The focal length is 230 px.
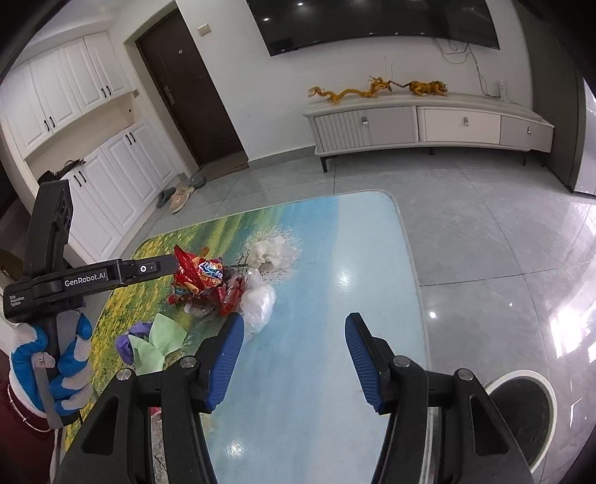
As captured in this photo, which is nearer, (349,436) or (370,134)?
(349,436)

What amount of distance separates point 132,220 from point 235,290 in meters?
2.142

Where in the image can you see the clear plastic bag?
[257, 302]

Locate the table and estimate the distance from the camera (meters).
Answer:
[354,261], 0.257 meters

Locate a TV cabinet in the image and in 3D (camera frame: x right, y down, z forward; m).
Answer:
[428, 123], at (0.764, -0.774, 0.967)

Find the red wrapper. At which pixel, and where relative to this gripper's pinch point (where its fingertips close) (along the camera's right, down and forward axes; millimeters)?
[201,276], offset (-100, -19, 102)

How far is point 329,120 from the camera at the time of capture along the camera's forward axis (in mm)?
1095

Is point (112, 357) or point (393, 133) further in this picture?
point (393, 133)

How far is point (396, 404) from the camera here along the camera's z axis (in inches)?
2.38

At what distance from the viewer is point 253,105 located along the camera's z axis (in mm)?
1335

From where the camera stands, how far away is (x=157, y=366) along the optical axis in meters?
0.203

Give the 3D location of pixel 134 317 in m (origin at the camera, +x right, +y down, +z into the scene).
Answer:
(-0.278, 0.101, 0.319)

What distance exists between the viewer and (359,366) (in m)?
0.093

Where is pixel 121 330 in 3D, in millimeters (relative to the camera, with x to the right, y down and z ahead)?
(-307, 126, 308)

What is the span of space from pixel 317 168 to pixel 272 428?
4.914 ft

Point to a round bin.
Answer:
(522,413)

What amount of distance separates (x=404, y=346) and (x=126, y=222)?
2290 millimetres

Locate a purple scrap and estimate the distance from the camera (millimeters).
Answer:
[127, 343], 228 millimeters

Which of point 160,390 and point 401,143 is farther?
point 401,143

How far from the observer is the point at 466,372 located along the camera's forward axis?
64 mm

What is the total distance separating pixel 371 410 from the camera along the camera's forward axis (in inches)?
5.86

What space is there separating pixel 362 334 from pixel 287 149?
1.731m

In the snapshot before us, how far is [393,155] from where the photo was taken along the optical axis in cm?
131.0
